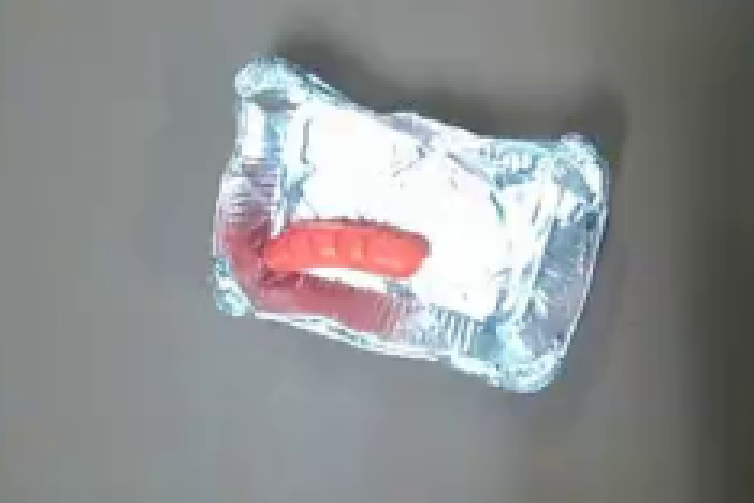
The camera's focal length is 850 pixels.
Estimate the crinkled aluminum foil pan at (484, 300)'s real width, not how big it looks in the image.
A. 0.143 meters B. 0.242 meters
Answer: A.
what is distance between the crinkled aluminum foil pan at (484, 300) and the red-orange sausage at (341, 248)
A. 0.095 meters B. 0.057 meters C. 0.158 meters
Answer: A.
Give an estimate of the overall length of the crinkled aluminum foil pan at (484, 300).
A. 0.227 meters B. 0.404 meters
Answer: A.
